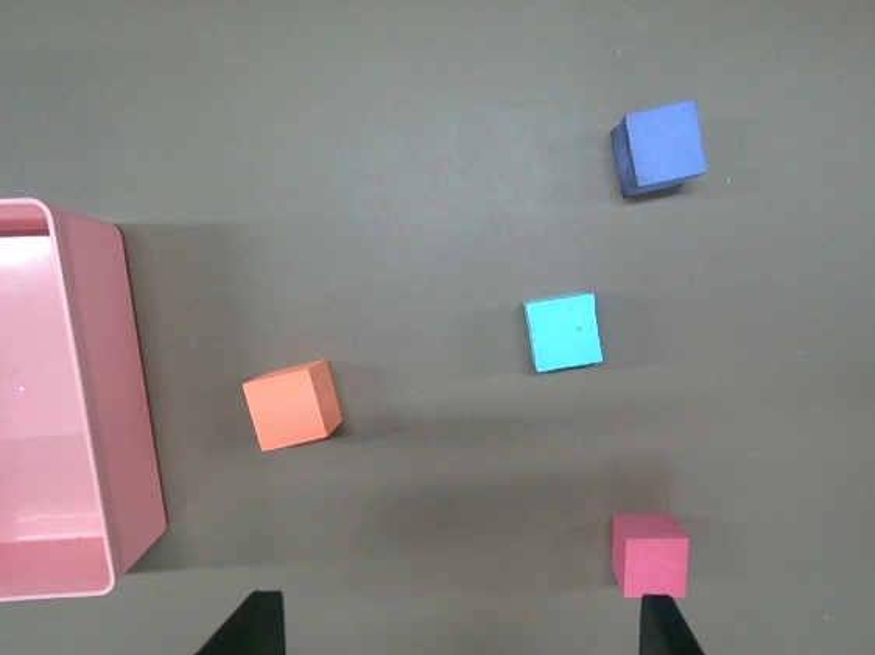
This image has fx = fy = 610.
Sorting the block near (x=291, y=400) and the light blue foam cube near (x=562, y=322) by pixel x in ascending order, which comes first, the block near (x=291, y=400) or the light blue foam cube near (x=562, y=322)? The block.
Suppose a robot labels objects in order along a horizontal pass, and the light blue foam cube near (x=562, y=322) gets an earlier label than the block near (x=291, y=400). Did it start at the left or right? Right.
